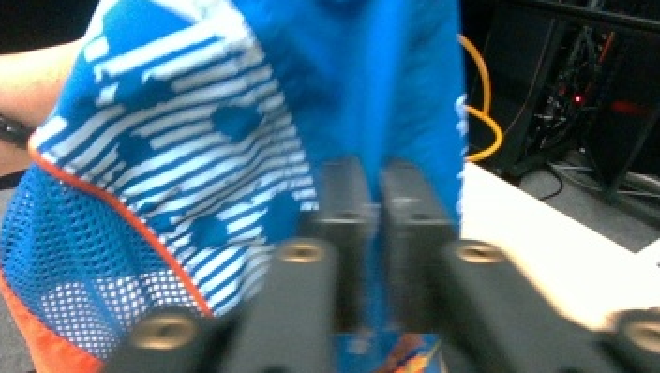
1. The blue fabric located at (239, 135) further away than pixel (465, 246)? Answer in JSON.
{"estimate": true}
